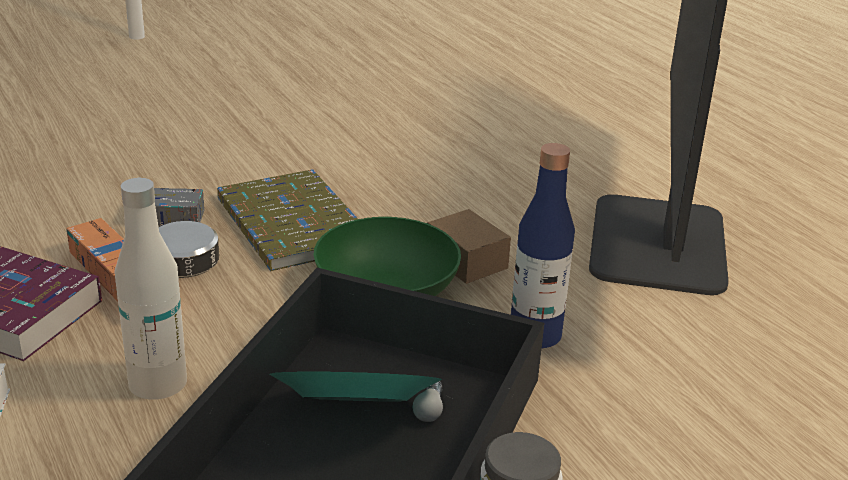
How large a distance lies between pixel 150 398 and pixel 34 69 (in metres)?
0.946

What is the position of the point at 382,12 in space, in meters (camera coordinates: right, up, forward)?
(-0.083, 0.452, 2.180)

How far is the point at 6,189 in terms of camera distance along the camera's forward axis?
1.490 meters

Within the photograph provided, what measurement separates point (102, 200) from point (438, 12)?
0.944 metres

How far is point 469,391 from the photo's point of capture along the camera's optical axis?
3.756 ft

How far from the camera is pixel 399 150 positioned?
1.642m

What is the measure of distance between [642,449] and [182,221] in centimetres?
63.1

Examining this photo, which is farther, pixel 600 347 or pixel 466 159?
pixel 466 159

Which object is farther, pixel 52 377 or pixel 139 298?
pixel 52 377

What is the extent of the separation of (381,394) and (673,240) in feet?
1.146

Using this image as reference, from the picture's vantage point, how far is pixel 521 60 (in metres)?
1.982

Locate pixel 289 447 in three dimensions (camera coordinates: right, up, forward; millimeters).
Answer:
(-130, -200, 1059)

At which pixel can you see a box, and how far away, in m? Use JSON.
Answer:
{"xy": [476, 244], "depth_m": 1.320}

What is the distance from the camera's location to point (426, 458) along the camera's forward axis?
3.456 ft

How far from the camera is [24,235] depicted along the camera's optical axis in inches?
54.62

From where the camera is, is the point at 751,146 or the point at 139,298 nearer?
the point at 139,298

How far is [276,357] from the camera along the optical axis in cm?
113.2

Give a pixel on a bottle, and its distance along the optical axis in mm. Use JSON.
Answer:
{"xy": [545, 248], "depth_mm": 1155}

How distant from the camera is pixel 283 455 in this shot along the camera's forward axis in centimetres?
104.9
